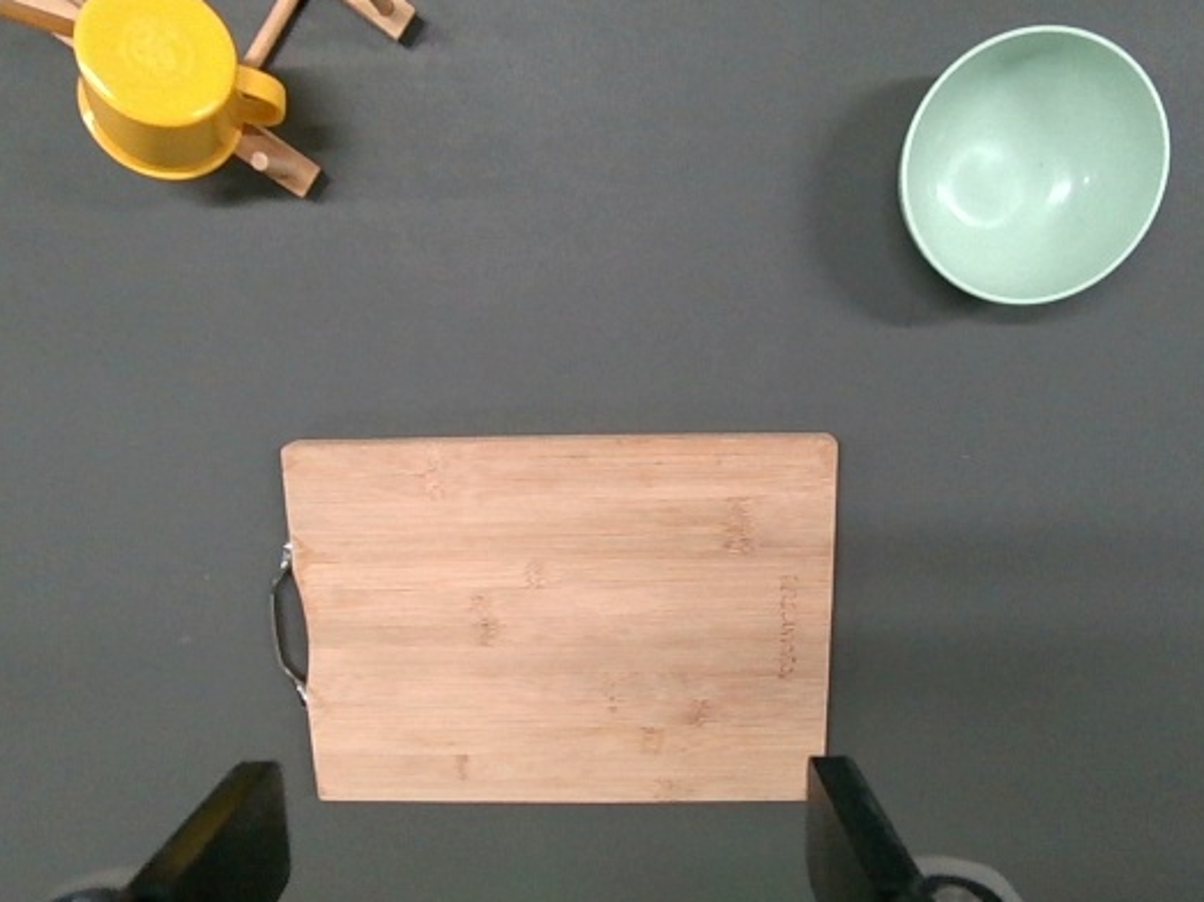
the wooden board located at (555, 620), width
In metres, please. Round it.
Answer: Somewhere near 0.33 metres.
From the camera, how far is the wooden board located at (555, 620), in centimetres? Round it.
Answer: Somewhere near 56 centimetres.
